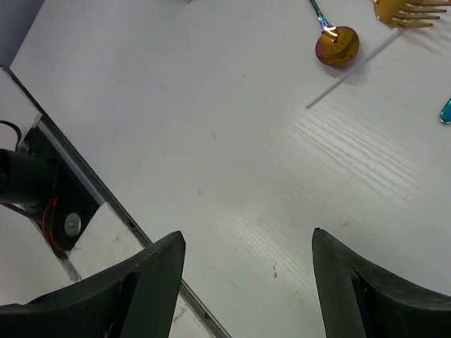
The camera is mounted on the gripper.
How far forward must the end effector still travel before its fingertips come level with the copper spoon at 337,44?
170 mm

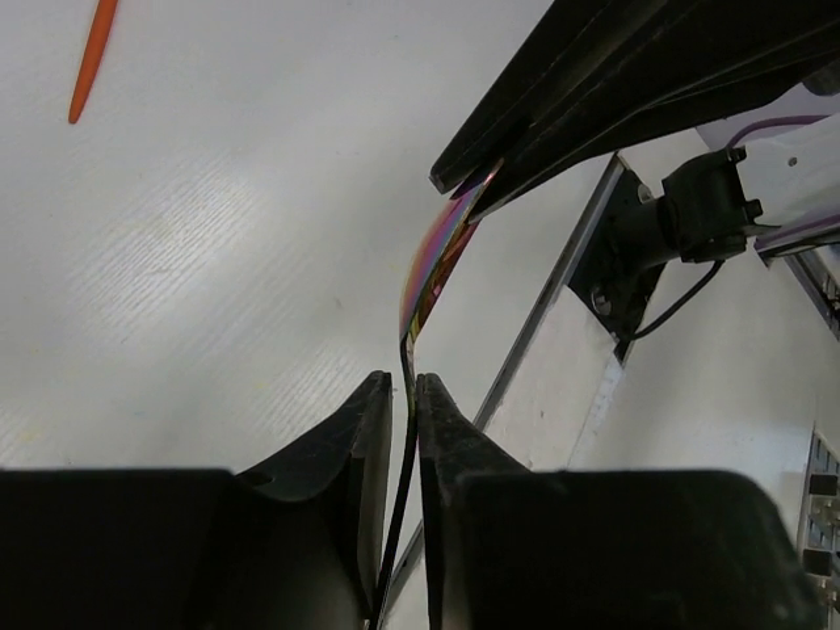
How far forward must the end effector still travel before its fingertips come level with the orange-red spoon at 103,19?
236 mm

